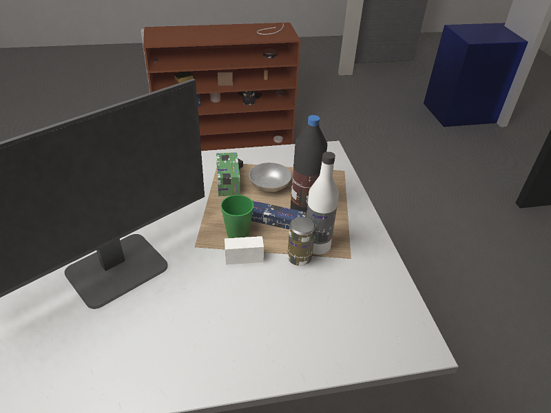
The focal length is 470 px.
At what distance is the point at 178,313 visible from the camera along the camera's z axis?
3.699ft

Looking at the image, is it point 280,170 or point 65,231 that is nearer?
point 65,231

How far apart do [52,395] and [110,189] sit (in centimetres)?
44.4

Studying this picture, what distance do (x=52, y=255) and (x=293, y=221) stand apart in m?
0.567

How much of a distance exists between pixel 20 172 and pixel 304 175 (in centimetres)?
69.3

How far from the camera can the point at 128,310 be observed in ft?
3.701

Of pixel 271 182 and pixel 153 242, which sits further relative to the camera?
pixel 271 182

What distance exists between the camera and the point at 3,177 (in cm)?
89.0

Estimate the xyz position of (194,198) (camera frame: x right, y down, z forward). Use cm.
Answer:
(-21.9, -2.1, 127.8)

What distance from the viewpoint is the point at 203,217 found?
4.545ft

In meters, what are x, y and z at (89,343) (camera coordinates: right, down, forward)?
(-0.414, 0.307, 1.057)

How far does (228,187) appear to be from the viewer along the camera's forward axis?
1444 millimetres

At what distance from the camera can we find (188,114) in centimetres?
111.5

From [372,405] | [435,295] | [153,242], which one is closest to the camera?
[153,242]

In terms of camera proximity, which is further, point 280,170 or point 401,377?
point 280,170

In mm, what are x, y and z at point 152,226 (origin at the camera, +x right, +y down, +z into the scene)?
(-351, 56, 1352)

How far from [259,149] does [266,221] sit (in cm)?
38.9

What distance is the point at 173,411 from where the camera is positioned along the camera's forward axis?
947 mm

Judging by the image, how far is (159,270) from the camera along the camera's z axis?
1215 mm

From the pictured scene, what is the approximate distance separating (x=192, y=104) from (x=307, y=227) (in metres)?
0.410

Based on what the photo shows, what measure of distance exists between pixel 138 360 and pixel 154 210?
1.200 feet

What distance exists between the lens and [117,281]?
118.2 centimetres

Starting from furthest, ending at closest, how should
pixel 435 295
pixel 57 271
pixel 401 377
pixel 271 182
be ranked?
pixel 435 295
pixel 271 182
pixel 57 271
pixel 401 377
